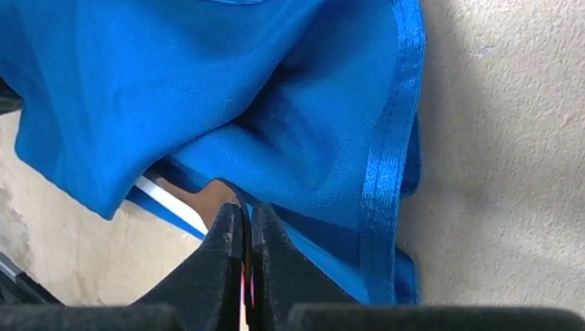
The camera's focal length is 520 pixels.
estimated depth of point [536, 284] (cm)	16
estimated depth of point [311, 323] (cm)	3
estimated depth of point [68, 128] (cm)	25
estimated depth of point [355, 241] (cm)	16
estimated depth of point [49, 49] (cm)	24
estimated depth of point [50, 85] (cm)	25
